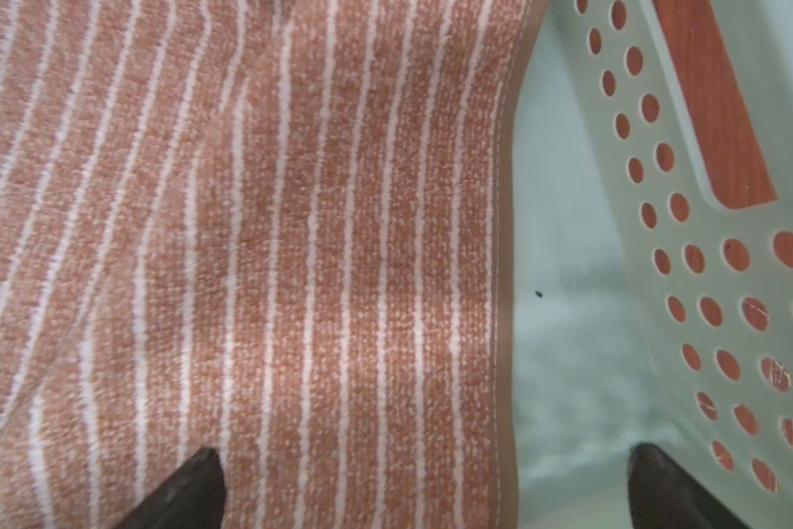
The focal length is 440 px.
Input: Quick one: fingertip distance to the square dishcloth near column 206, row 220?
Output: Distance from the fingertips to the square dishcloth near column 206, row 220: 0.093 m.
